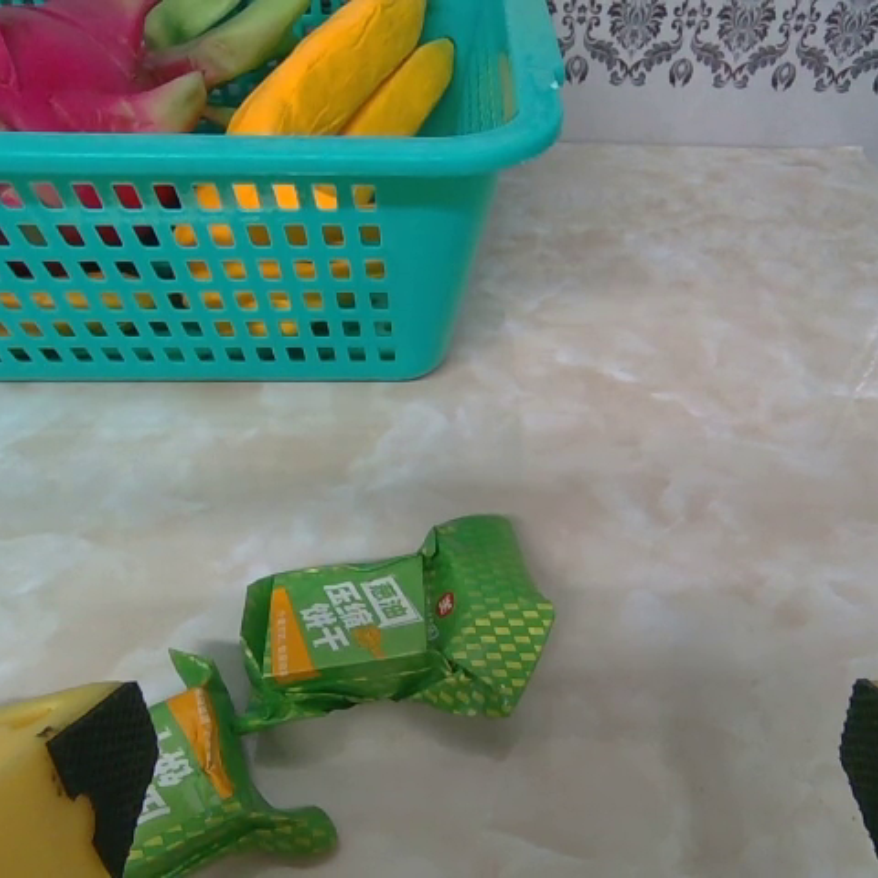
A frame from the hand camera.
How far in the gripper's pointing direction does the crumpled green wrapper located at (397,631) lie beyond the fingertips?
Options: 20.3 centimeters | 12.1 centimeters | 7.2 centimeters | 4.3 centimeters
7.2 centimeters
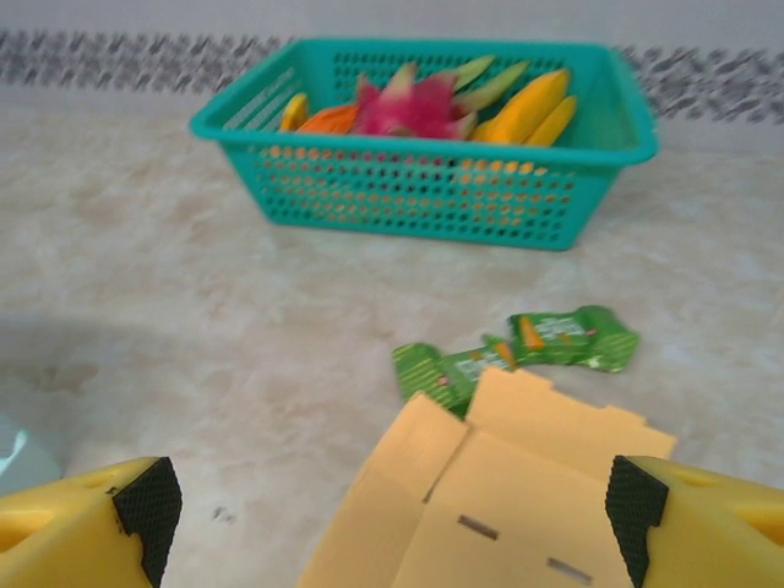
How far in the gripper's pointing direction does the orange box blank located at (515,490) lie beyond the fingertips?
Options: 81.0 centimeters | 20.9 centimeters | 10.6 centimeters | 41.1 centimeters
10.6 centimeters
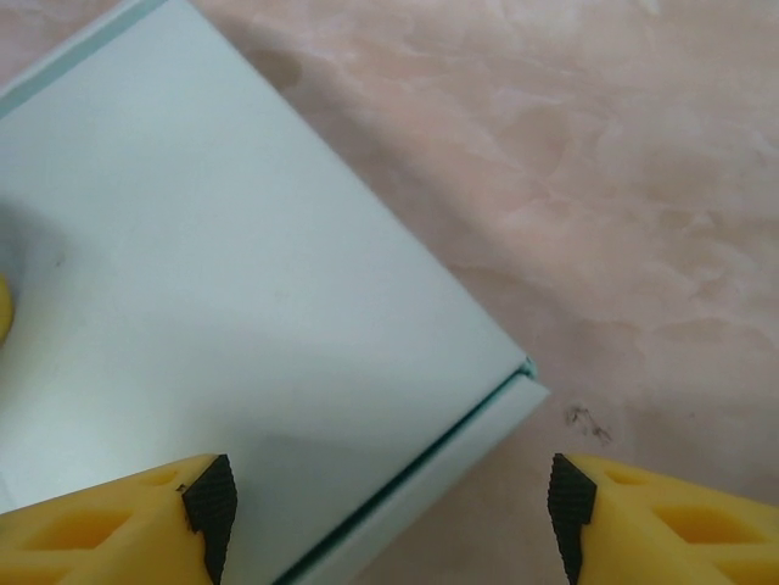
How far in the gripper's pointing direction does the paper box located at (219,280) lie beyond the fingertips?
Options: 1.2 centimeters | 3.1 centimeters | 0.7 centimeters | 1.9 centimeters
3.1 centimeters
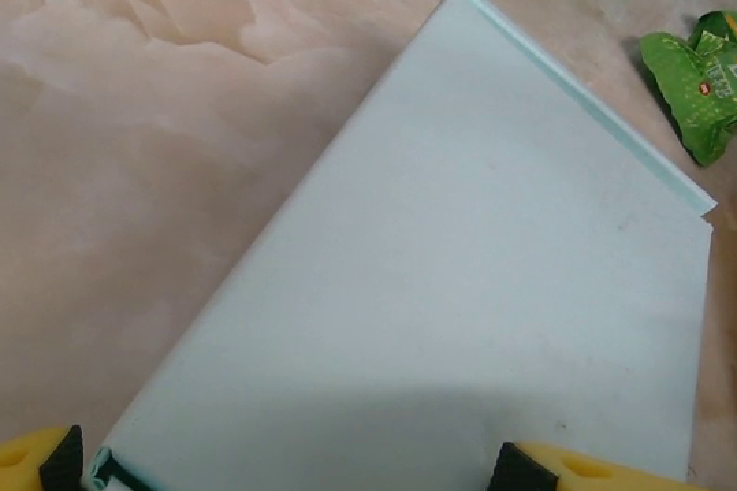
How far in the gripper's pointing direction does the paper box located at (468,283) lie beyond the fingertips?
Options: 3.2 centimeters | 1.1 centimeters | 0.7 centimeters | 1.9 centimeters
3.2 centimeters
